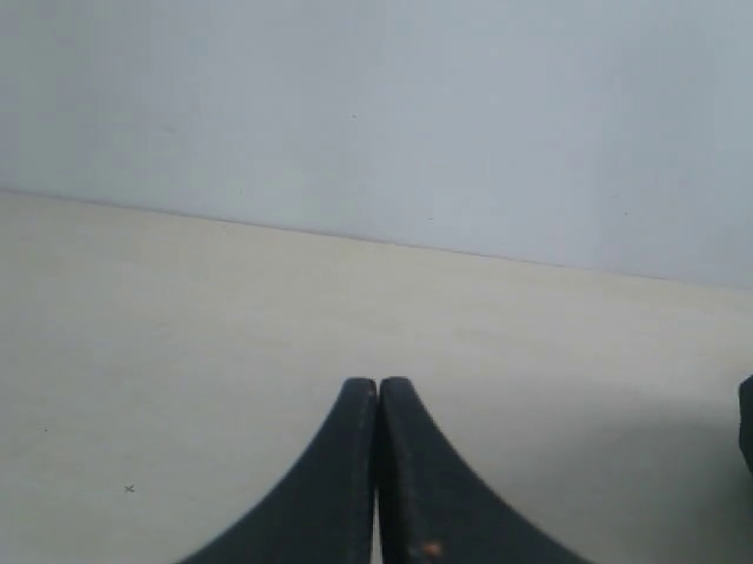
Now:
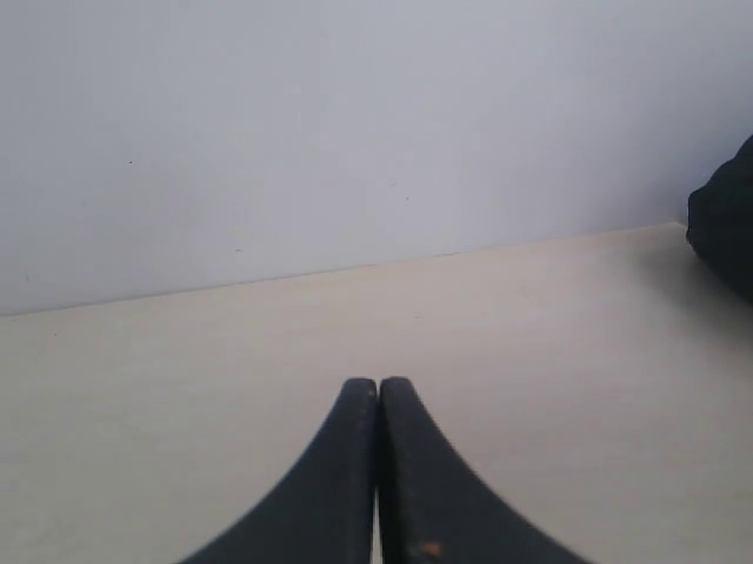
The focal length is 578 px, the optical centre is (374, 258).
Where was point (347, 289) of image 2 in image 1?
[535, 293]
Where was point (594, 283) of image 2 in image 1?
out of view
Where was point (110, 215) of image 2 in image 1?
[328, 160]
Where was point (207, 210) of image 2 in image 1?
[417, 177]
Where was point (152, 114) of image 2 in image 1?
[391, 78]
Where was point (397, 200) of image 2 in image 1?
[616, 212]
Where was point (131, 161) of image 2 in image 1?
[359, 117]
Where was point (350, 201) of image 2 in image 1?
[564, 202]
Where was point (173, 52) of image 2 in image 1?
[429, 21]
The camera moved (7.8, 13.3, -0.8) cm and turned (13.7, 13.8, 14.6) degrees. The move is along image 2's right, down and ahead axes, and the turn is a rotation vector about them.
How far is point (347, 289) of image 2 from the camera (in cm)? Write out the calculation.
Match in image 1: (535, 293)
Lens distortion: small
Corrected for the turn = (535, 293) rotated by (-13.7, -13.8, -14.6) degrees = (417, 407)
Disparity in y = 407 - 289 = 118 px
Pixels from centre = 407 - 258 = 149 px
Depth = (focal length * move down - pixels from centre * move ahead) / disparity = (578 * 13.3 - 149 * (-0.8)) / 118 = (7687.4 - (-119.2)) / 118 = 7806.6 / 118 = 66.2 cm
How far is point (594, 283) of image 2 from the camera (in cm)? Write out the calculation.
Match in image 1: out of view, so can't triangulate
Estimated depth: about 61.8 cm
